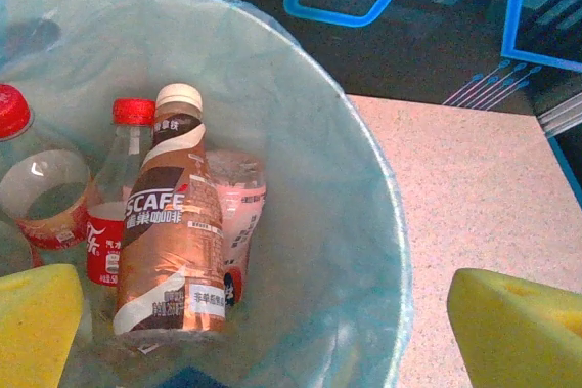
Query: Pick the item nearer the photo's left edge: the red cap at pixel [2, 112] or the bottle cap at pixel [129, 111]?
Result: the red cap
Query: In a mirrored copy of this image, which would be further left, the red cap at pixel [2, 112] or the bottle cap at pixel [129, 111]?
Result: the bottle cap
